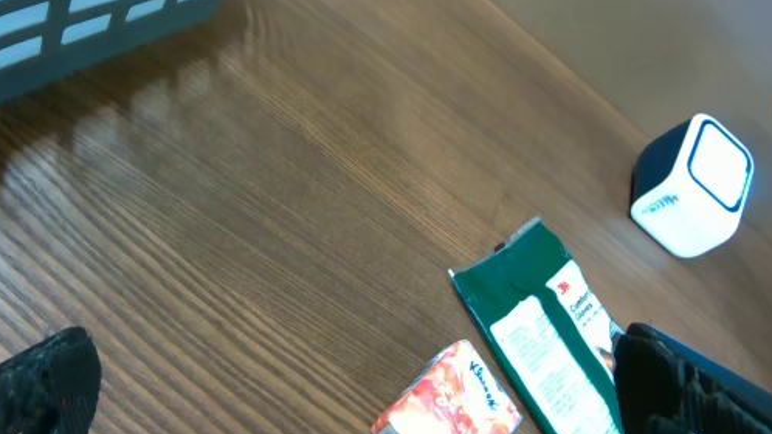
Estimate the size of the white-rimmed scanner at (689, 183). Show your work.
Real span ≈ 11.9 cm
Edge pixels: (650, 144), (735, 230)
Span in the image = √((735 - 650)² + (230 - 144)²) = 121 px
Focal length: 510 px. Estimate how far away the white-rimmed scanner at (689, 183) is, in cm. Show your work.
Depth = focal length × real span / span in the image = 510 × 11.9 / 121 = 50.2 cm
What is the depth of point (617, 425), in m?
0.33
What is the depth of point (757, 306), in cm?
55.3
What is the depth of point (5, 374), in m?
0.07
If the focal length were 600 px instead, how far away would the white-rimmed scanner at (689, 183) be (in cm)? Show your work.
Depth = focal length × real span / span in the image = 600 × 11.9 / 121 = 59.0 cm
